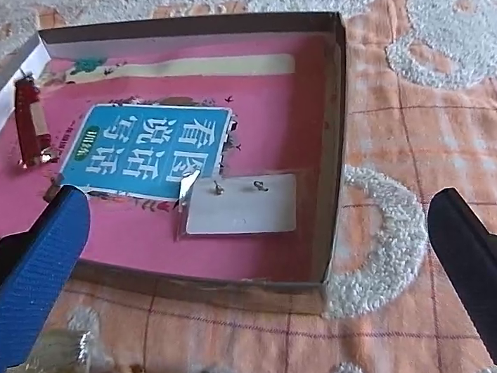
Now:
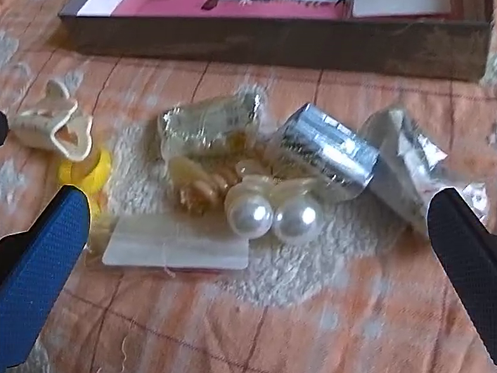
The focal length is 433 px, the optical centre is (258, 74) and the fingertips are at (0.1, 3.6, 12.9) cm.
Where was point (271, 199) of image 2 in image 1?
out of view
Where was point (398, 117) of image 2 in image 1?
out of view
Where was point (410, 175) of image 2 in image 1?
out of view
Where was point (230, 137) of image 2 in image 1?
out of view
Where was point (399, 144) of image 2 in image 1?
out of view
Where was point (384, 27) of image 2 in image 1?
[207, 283]
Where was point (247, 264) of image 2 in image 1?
out of view
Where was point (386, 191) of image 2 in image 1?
out of view
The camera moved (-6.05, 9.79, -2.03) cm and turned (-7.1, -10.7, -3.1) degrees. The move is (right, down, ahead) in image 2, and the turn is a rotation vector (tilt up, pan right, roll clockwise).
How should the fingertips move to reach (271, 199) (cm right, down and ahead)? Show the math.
Match in image 1: out of view, so can't triangulate
Depth ≈ 18.5 cm
Right of the camera ≈ 0.6 cm
Down from the camera ≈ 5.5 cm
From the fingertips = (right, down, depth) − fingertips = (0.6, 5.5, 18.5) − (0.1, 3.6, 12.9) = (0.5, 1.9, 5.6) cm
Between the fingers? no
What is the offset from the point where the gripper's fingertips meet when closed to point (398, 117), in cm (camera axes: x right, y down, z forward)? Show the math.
Match in image 1: out of view, so can't triangulate
Depth ≈ 19.2 cm
Right of the camera ≈ 6.5 cm
Down from the camera ≈ 2.0 cm
From the fingertips = (right, down, depth) − fingertips = (6.5, 2.0, 19.2) − (0.1, 3.6, 12.9) = (6.4, -1.6, 6.3) cm
Between the fingers? no
